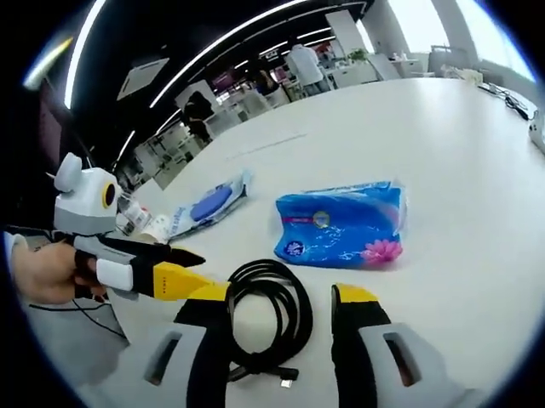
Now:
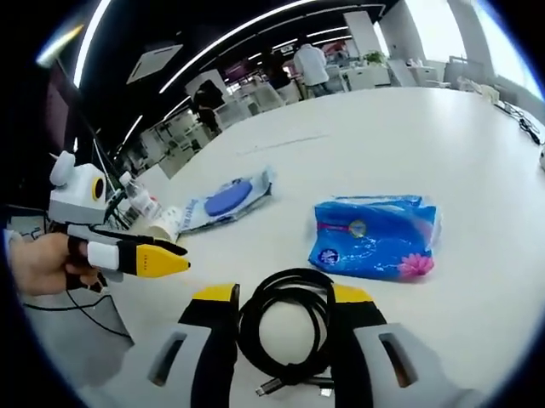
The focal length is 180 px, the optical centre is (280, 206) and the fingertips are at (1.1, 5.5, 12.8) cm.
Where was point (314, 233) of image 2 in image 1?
[280, 227]
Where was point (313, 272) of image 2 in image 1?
[277, 264]
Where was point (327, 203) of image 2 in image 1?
[288, 196]
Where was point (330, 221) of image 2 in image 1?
[294, 214]
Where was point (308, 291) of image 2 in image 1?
[275, 283]
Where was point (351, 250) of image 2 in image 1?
[315, 240]
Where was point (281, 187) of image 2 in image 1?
[260, 188]
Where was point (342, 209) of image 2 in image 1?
[304, 201]
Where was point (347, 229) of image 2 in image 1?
[312, 221]
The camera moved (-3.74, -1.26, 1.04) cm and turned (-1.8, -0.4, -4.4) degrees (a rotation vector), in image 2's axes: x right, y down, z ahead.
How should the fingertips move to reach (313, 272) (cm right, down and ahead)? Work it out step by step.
Same point in image 1: (277, 264)
Lens distortion: small
With the camera's turn undone = (277, 264) rotated by (1.8, 0.4, 4.4) degrees = (274, 257)
Parallax in x = 274 − 313 = -39 px
Pixels from centre = 274 − 280 = -6 px
Depth = (focal length × move right − pixels from centre × move ahead) ÷ parallax = (180 × (-3.74) − (-6) × 1.04) ÷ (-39) = (-673.2 − (-6.24)) ÷ (-39) = -666.96 ÷ (-39) = 17.1 cm
Right of the camera ≈ 3.4 cm
Down from the camera ≈ 6.6 cm
Offset = (right, down, depth) − fingertips = (3.4, 6.6, 17.1) − (1.1, 5.5, 12.8) = (2.3, 1.1, 4.3) cm
Between the fingers? no
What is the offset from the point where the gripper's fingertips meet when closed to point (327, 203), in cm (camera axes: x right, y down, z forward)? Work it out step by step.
Same point in image 1: (288, 196)
Lens distortion: small
With the camera's turn undone = (288, 196) rotated by (1.8, 0.4, 4.4) degrees = (290, 191)
Parallax in x = 290 − 327 = -37 px
Pixels from centre = 290 − 280 = 10 px
Depth = (focal length × move right − pixels from centre × move ahead) ÷ parallax = (180 × (-3.74) − 10 × 1.04) ÷ (-37) = (-673.2 − 10.4) ÷ (-37) = -683.6 ÷ (-37) = 18.5 cm
Right of the camera = (x − centre x) × depth ÷ focal length = (327 − 280) × 18.5 ÷ 180 = 4.8 cm
Down from the camera = (y − centre y) × depth ÷ focal length = (203 − 206) × 18.5 ÷ 180 = -0.3 cm
Offset = (right, down, depth) − fingertips = (4.8, -0.3, 18.5) − (1.1, 5.5, 12.8) = (3.7, -5.8, 5.7) cm
Between the fingers? no
